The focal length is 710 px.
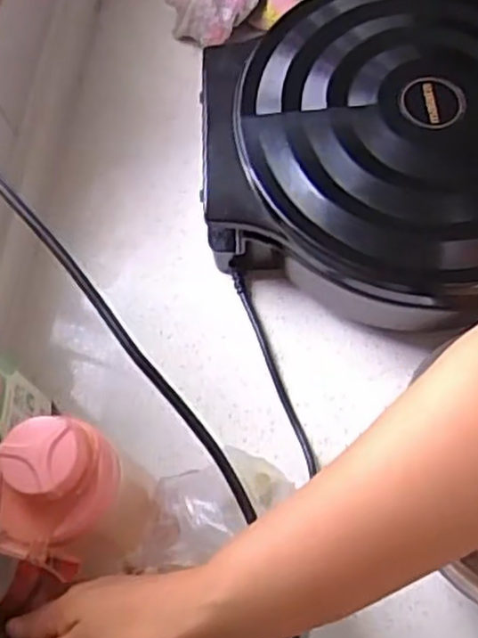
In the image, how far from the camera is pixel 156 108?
70.7cm

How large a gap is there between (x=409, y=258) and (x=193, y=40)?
0.361 m

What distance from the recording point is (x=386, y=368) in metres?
0.598

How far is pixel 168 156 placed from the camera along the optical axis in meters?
0.687

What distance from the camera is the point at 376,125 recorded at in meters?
0.536

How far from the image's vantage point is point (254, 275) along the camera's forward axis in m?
0.632

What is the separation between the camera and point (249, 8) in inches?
27.62

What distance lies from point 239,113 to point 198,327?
0.187m

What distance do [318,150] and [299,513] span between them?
291 mm

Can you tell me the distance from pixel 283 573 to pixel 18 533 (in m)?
0.148

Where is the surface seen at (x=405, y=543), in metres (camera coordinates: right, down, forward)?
(0.079, 0.106, 0.336)

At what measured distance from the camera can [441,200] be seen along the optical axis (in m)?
0.514

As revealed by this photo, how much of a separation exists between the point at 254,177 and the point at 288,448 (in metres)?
0.215

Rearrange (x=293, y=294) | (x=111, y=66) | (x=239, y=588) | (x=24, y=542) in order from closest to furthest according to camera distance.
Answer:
1. (x=239, y=588)
2. (x=24, y=542)
3. (x=293, y=294)
4. (x=111, y=66)

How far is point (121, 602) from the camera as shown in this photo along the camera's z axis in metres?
0.353

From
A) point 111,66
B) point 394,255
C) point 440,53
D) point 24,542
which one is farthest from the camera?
point 111,66

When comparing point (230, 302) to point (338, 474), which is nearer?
point (338, 474)

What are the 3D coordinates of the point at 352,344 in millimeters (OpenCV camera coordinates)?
(98, 21, 607)

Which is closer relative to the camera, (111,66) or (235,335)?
(235,335)

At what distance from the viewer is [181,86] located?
0.719m

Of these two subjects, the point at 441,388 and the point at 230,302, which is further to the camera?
the point at 230,302

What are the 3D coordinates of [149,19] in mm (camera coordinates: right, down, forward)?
(-94, -322, 759)

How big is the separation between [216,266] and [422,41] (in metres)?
0.258
